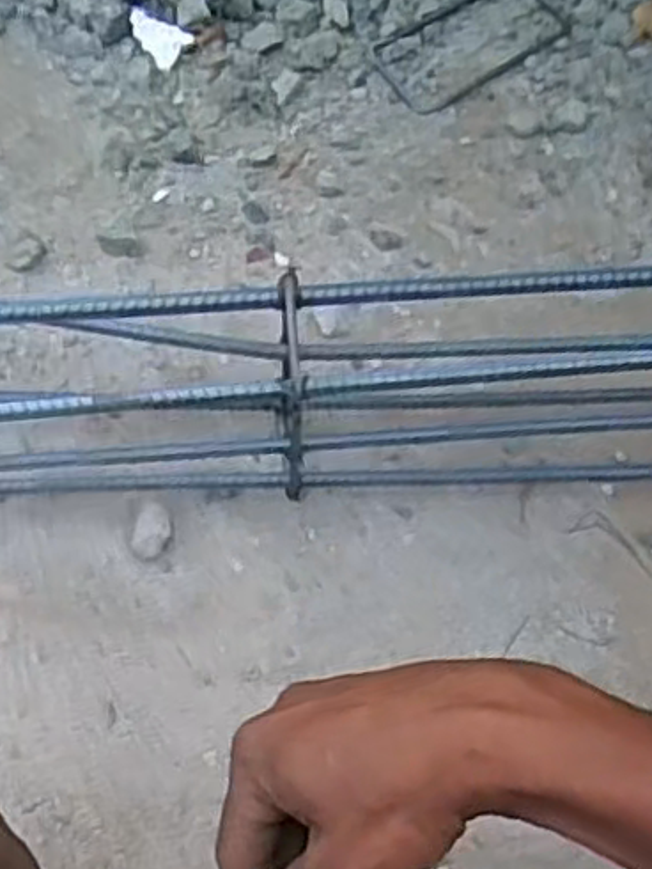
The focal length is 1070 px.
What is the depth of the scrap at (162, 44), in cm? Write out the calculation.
Edge pixels: (130, 11), (181, 56)
Real span ≈ 4.7 cm
Span in pixels = √((181 - 130)² + (56 - 11)²) = 68 px
Distance = focal length × real span / span in pixels = 1070 × 4.7 / 68 = 74.0 cm
